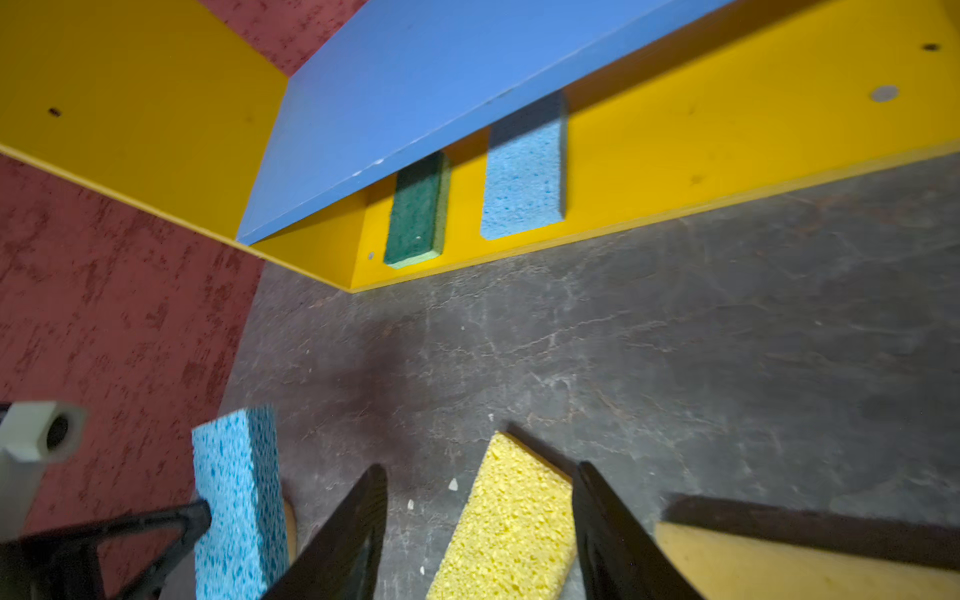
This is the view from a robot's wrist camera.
With respect to the gripper tips, the lateral displacement of the smooth pale yellow foam block seen at (738, 567) is 0.120 m right.
The green sponge seen at (418, 215) lies roughly 0.293 m from the fingertips.
For alignment with the yellow sponge seen at (511, 551), the direction of travel is right.
In the eye-in-hand camera, the up/down gap between the gripper's aim and the smooth pale yellow foam block seen at (738, 567) is 0.084 m down.
Measured along the approach axis, the fingertips are short of the smooth pale yellow foam block seen at (738, 567) by 0.019 m.
